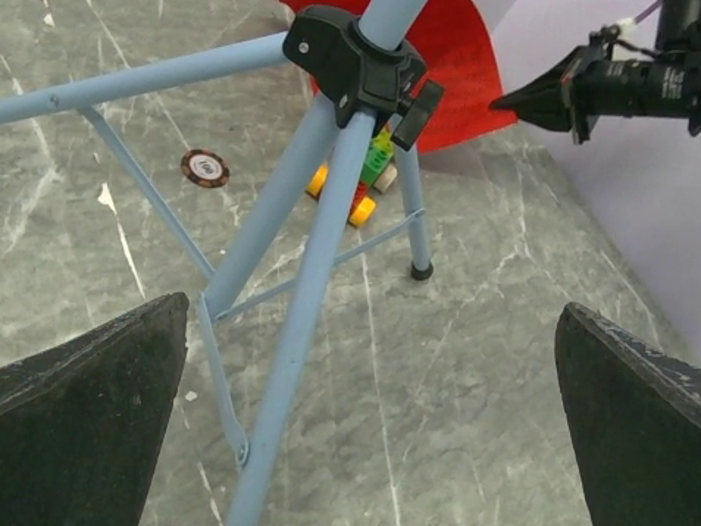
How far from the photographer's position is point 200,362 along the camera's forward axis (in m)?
0.429

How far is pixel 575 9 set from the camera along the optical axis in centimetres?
84.1

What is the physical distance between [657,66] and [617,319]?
0.277m

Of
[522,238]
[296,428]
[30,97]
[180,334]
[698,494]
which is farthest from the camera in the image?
[522,238]

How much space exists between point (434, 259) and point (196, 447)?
29.4 cm

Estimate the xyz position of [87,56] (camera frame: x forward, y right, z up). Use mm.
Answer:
(545, -222, 176)

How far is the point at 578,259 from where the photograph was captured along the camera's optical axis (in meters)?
0.729

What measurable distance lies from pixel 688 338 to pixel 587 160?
0.880 ft

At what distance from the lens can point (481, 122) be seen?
66.1 cm

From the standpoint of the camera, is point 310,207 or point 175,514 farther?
point 310,207

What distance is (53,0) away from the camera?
0.566 meters

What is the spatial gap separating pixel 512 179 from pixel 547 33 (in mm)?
273

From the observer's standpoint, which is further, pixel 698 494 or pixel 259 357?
pixel 259 357

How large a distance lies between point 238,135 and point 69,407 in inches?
19.64

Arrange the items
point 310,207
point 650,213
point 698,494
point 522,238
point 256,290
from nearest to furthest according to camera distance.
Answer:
point 698,494
point 256,290
point 310,207
point 522,238
point 650,213

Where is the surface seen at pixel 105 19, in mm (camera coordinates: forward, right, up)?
(583, -222, 222)

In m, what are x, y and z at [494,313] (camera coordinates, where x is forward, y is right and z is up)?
(0.599, 0.138, -0.048)

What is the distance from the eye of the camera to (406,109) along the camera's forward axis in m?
0.270

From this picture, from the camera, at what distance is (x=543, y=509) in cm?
48.8

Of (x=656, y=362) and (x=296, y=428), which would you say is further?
(x=296, y=428)

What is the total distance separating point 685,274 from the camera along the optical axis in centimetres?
76.0

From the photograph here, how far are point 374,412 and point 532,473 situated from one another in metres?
0.146

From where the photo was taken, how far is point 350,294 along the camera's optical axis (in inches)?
20.77
